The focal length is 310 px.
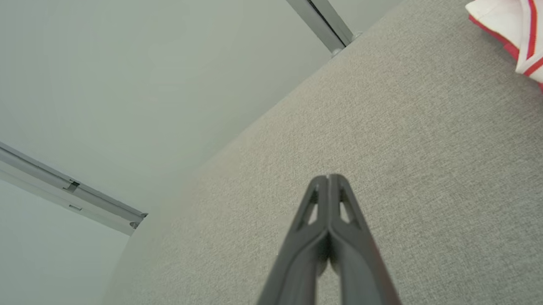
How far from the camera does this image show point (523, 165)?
0.164 m

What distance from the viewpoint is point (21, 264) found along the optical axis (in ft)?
3.072

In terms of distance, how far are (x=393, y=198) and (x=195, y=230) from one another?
0.307m

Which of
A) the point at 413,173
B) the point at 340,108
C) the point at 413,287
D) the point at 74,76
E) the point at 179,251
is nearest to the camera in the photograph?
the point at 413,287

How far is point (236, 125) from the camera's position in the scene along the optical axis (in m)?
0.986

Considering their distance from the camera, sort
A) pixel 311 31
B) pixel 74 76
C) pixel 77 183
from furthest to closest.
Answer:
pixel 77 183 > pixel 74 76 > pixel 311 31

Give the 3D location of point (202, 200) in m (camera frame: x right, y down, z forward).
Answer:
(-0.105, 0.075, 0.494)

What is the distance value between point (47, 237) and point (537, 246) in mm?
1207

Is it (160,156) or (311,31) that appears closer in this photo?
(311,31)

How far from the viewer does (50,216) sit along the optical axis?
104.6 centimetres

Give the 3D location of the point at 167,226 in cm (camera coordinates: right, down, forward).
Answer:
(-17.5, 12.6, 55.1)

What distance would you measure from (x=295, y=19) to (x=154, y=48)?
37.5 cm

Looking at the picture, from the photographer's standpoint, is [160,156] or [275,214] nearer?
[275,214]

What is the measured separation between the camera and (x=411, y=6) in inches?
14.83

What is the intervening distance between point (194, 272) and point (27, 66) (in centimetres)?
84.3

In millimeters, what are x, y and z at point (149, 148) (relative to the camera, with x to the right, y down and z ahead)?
(-398, -11, 1080)

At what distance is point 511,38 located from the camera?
177mm

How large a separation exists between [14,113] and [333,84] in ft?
3.385

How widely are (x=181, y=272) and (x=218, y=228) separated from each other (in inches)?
2.95

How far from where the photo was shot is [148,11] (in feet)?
2.580

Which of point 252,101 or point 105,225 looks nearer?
point 252,101

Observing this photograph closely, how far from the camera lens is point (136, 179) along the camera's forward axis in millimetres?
1178

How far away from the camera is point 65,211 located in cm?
108.5
